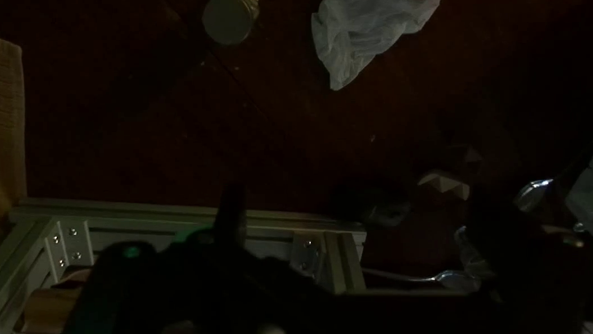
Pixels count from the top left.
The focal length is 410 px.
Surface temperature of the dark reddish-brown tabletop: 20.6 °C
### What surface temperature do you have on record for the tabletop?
The tabletop's surface temperature is 20.6 °C.

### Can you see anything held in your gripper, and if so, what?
Nothing that can be made out

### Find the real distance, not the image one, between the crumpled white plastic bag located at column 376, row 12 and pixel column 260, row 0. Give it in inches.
4.9

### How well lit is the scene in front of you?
Very dimly lit

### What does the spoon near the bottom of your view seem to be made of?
Shiny metal

